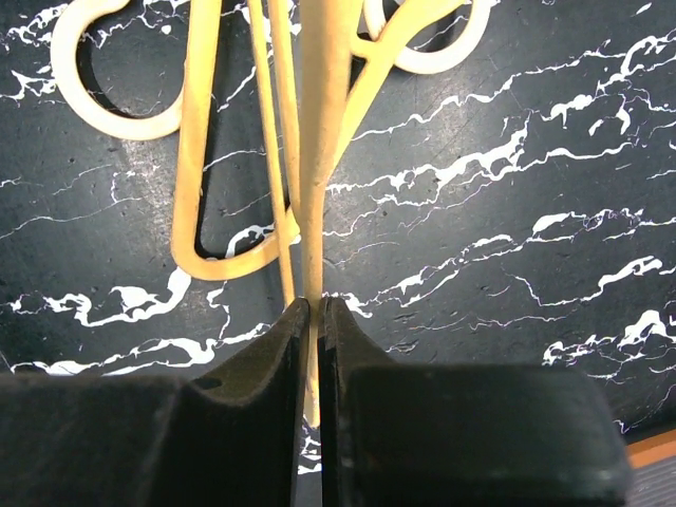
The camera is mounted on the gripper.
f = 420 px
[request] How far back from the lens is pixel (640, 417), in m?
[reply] 0.345 m.
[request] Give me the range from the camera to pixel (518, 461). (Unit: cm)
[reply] 2.9 cm.
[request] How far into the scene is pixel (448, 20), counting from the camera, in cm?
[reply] 22.4 cm.
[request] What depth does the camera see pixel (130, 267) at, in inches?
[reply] 9.1 in.
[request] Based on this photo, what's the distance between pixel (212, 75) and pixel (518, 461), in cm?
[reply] 21.3 cm.
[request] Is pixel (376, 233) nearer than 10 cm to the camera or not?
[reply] No.
